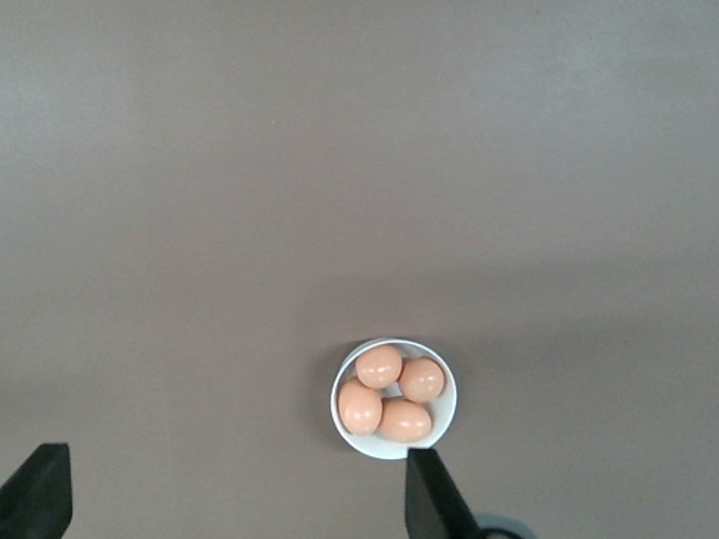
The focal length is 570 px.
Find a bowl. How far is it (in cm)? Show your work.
Pixel: (371, 445)
Edges: (331, 399), (455, 399)
Size in the image = 455 − 331 = 124 px
Actual size ≈ 11.8 cm
Depth = focal length × actual size / size in the image = 570 × 11.8 / 124 = 54.2 cm
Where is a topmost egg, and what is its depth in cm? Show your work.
Pixel: (381, 364)
Edges: (359, 377), (400, 357)
Size in the image = √((400 − 359)² + (377 − 357)²) = 46 px
Actual size ≈ 4.3 cm
Depth = focal length × actual size / size in the image = 570 × 4.3 / 46 = 53.3 cm
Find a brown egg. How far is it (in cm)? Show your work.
Pixel: (358, 403)
Edges: (360, 383), (360, 434)
Size in the image = 434 − 383 = 51 px
Actual size ≈ 4.7 cm
Depth = focal length × actual size / size in the image = 570 × 4.7 / 51 = 52.5 cm
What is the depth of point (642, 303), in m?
0.576
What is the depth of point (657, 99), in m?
0.546
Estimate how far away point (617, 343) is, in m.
0.581
